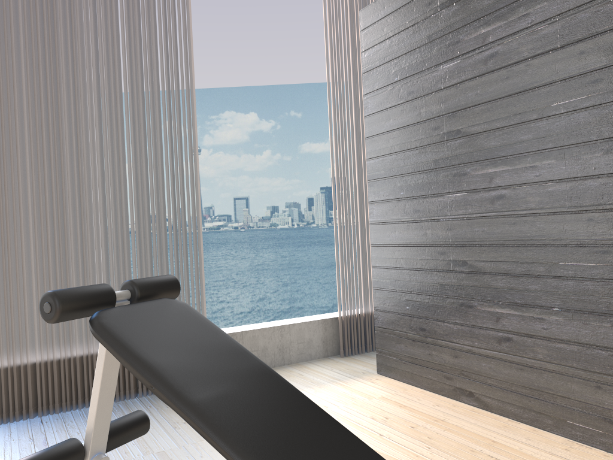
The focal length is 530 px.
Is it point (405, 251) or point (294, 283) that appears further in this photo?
point (294, 283)

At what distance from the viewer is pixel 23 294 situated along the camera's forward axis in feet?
8.71

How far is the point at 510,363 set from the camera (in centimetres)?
230

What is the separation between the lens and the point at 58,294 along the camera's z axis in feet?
4.30

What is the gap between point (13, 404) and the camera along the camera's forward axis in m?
2.61

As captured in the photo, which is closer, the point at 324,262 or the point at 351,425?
the point at 351,425

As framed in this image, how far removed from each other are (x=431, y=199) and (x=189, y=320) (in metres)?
1.58

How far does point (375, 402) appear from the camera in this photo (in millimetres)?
2617

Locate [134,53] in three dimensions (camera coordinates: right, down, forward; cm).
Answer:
(-95, -98, 293)

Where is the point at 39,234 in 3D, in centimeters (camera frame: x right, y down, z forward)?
(-135, 2, 269)

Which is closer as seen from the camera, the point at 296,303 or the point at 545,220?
the point at 545,220

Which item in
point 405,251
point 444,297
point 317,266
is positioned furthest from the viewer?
point 317,266

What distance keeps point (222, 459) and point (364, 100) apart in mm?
2071

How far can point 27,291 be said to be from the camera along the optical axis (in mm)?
2646

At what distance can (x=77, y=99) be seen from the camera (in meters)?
2.78

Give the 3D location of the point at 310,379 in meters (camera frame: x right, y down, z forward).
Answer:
(0.03, 0.87, 3.08)

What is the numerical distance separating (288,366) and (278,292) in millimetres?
29122

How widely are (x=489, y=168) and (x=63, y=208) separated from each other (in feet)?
6.96

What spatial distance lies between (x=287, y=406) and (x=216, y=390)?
185 millimetres

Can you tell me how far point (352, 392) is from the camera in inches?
111

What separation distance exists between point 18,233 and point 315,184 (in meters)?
29.9

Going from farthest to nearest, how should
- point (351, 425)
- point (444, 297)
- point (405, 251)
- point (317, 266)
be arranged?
1. point (317, 266)
2. point (405, 251)
3. point (444, 297)
4. point (351, 425)

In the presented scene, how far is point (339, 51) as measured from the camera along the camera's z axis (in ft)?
12.1
